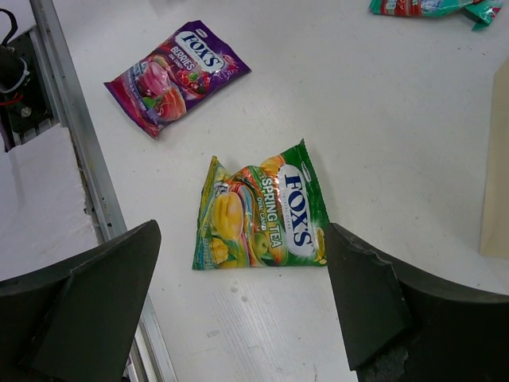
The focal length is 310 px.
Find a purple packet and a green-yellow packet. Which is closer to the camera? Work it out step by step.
Purple packet: pixel (176, 72), depth ≈ 41.6 cm
Green-yellow packet: pixel (262, 210), depth ≈ 32.3 cm
Depths: 32.3 < 41.6
Closer: green-yellow packet
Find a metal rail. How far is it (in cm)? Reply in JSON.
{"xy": [75, 143], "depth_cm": 47.8}
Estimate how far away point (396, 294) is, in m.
0.076
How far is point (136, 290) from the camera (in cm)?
12.2
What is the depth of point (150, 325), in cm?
36.9
